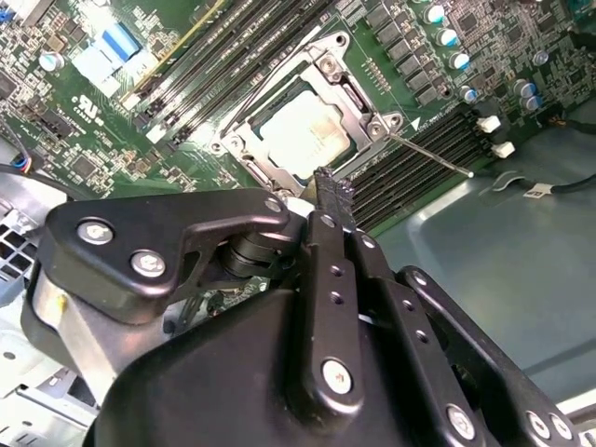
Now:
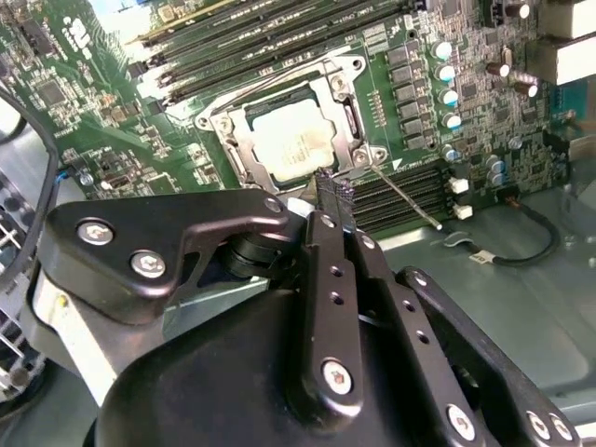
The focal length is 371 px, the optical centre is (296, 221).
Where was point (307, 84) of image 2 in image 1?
[298, 77]
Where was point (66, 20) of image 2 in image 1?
[74, 99]
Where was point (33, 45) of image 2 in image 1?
[55, 131]
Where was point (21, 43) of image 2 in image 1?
[47, 133]
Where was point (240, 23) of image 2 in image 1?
[217, 44]
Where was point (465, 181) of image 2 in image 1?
[494, 117]
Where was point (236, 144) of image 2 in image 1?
[252, 158]
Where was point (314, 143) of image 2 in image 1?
[324, 132]
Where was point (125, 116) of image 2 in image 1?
[148, 166]
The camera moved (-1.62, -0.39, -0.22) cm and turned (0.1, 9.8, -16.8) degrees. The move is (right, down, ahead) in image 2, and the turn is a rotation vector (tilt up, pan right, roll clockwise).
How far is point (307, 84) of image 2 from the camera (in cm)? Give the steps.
Match in image 1: (298, 77)
Lens distortion: small
With the camera's turn undone = (298, 77) rotated by (-0.1, -9.8, 16.8) degrees = (277, 75)
Shift in x = 277 − 307 = -30 px
Pixels from centre = 277 − 296 = -19 px
Depth = (focal length × move right − pixels from centre × move ahead) / shift = (371 × (-1.62) − (-19) × (-0.22)) / (-30) = (-601.02 − 4.18) / (-30) = -605.2 / (-30) = 20.2 cm
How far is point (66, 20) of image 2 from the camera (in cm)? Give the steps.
Match in image 1: (74, 99)
Lens distortion: small
With the camera's turn undone = (74, 99) rotated by (-0.1, -9.8, 16.8) degrees = (31, 9)
Shift in x = 31 − 66 = -35 px
Pixels from centre = 31 − 296 = -265 px
Depth = (focal length × move right − pixels from centre × move ahead) / shift = (371 × (-1.62) − (-265) × (-0.22)) / (-35) = (-601.02 − 58.3) / (-35) = -659.32 / (-35) = 18.8 cm
